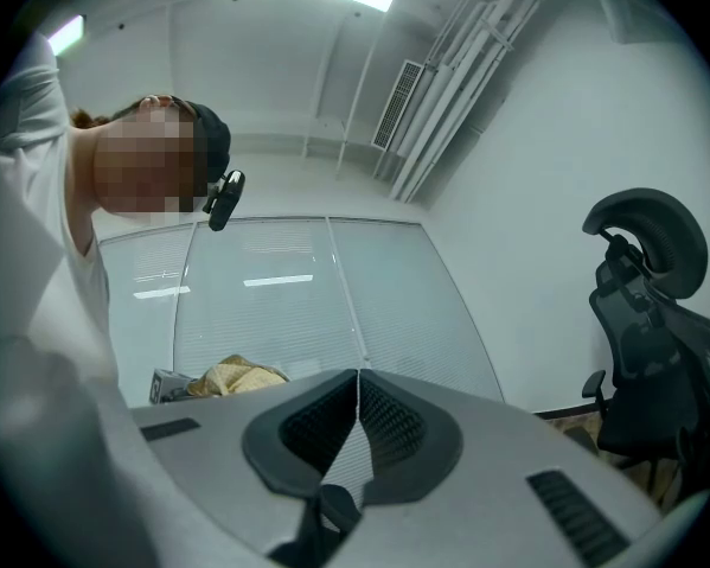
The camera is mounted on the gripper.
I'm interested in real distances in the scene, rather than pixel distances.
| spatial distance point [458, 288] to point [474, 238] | 0.51 metres |
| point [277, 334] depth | 0.95 metres |
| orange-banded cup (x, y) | not in the image |
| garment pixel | [236, 376] |
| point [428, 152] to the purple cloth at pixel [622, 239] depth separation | not visible |
